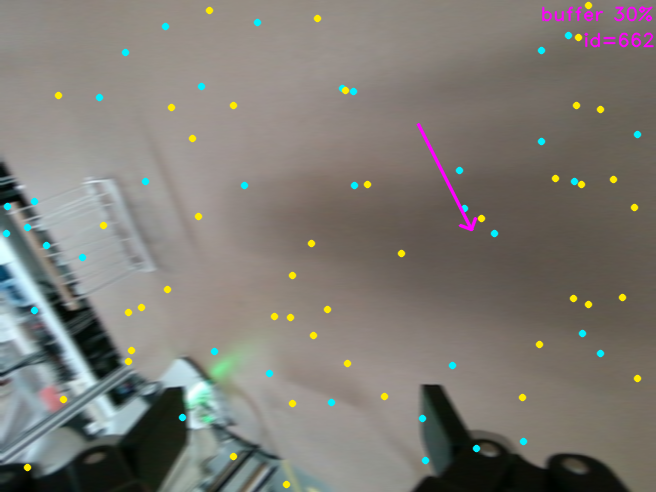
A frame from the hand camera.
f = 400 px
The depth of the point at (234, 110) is 52.4 centimetres.
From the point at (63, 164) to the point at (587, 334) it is 119.2 centimetres.
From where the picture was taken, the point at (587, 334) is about 36.6 centimetres away.
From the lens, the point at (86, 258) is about 120.8 centimetres away.
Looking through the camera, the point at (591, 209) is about 31.6 centimetres away.
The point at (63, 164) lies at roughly 103.3 centimetres from the camera.
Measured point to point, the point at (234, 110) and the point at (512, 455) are 51.3 centimetres apart.
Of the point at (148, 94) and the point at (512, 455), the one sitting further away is the point at (148, 94).
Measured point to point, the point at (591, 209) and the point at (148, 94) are 62.7 centimetres apart.
